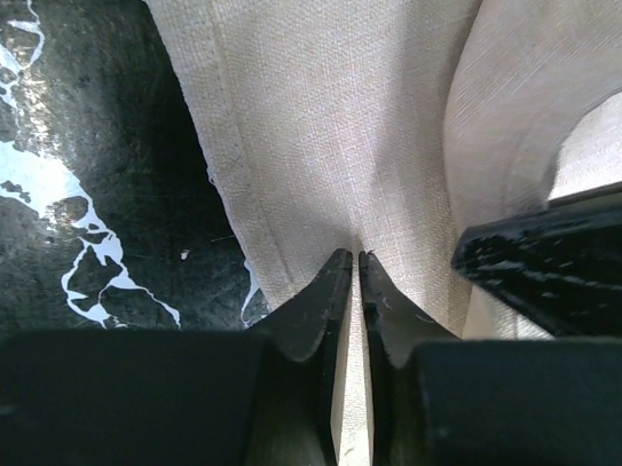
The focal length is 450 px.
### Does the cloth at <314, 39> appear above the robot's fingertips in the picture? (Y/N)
Y

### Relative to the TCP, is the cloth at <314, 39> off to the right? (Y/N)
N

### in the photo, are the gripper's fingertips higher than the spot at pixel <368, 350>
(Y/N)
Y

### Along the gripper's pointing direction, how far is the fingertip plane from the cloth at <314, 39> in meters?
~0.028m

